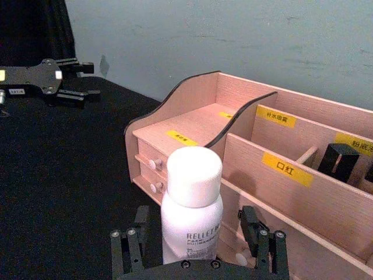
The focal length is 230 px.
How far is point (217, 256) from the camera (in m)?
0.24
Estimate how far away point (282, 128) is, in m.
0.27
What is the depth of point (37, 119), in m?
0.52
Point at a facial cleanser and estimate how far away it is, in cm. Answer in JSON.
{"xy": [191, 216], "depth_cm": 14.2}
